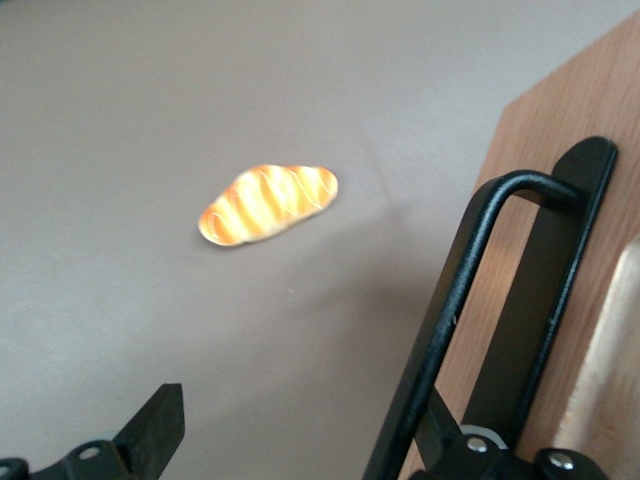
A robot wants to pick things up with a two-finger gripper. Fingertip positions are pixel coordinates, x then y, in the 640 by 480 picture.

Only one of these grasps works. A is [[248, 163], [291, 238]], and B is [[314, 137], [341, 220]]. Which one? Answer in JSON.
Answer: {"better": "A", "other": "off_balance"}

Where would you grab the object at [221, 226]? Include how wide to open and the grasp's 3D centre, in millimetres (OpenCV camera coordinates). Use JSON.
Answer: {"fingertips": [[246, 163], [289, 240]], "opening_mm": 86, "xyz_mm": [-53, -43, 378]}

